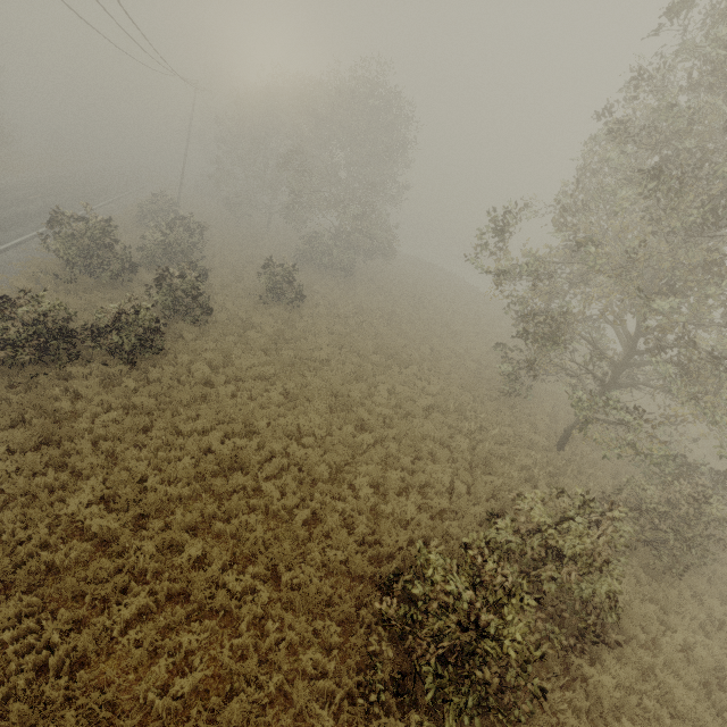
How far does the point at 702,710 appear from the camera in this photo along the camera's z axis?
23.6 ft

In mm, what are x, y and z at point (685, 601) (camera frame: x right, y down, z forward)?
(8527, 6301, 9625)

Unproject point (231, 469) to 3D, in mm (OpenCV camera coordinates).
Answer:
(-3709, 2977, 10188)

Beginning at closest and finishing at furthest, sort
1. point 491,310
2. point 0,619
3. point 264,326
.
point 0,619 < point 264,326 < point 491,310

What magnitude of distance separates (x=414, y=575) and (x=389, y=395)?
8454mm

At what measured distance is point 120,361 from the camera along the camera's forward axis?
12.5 metres

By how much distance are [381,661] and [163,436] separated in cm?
766

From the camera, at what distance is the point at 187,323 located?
16688 mm

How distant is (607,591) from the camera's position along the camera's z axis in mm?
7133

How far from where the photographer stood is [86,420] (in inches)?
402

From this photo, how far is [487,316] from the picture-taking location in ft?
103

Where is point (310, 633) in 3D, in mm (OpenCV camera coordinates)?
(-1000, 5105, 6879)

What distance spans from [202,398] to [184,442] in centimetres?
243

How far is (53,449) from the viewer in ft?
30.7

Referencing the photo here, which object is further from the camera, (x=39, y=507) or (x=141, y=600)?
(x=39, y=507)

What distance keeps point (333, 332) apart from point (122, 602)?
49.7 feet

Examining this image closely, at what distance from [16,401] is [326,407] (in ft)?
30.2

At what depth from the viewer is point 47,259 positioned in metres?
19.4

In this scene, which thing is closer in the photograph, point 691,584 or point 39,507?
point 39,507

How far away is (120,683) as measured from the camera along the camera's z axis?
5848mm

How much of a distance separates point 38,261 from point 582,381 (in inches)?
1003

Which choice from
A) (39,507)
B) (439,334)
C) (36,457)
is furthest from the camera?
(439,334)

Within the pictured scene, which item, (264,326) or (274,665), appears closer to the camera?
(274,665)
